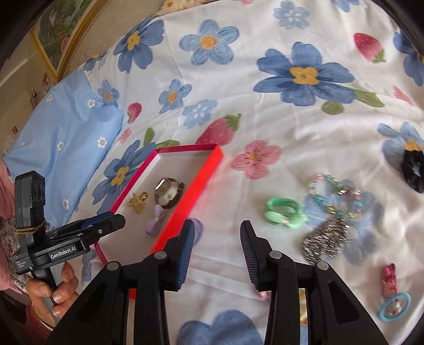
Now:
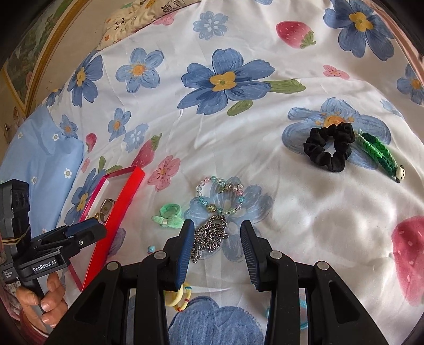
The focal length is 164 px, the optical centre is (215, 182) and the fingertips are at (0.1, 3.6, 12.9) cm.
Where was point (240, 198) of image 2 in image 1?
[357, 202]
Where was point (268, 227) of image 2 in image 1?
[380, 234]
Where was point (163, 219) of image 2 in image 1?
[282, 217]
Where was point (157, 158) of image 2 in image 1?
[239, 140]
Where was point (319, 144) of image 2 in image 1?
[412, 167]
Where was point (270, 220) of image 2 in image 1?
[381, 227]
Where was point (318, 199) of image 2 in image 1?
[410, 213]
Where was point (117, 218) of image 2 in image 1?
[189, 204]
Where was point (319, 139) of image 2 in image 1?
[412, 162]
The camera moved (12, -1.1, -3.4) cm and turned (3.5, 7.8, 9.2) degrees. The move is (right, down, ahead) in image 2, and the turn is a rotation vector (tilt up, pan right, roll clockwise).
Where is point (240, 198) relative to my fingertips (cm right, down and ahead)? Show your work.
Same point in image 1: (357, 202)
Lens distortion: too large to triangulate
Depth: about 19.1 cm
Right of the camera = (x - centre x) * depth / focal length = (240 - 215) * 19.1 / 164 = 2.9 cm
Down from the camera = (y - centre y) * depth / focal length = (198 - 182) * 19.1 / 164 = 1.9 cm
Offset = (right, down, depth) - fingertips = (2.9, 1.9, 19.1) - (0.1, 3.6, 12.9) = (2.8, -1.7, 6.2) cm
Between the fingers? no
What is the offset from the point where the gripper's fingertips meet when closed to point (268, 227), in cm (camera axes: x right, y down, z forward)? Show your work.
Same point in image 1: (380, 234)
Lens distortion: too large to triangulate
Depth: about 15.4 cm
Right of the camera: about 5.4 cm
Down from the camera: about 4.6 cm
Offset = (right, down, depth) - fingertips = (5.4, 4.6, 15.4) - (0.1, 3.6, 12.9) = (5.3, 1.0, 2.5) cm
Between the fingers? no
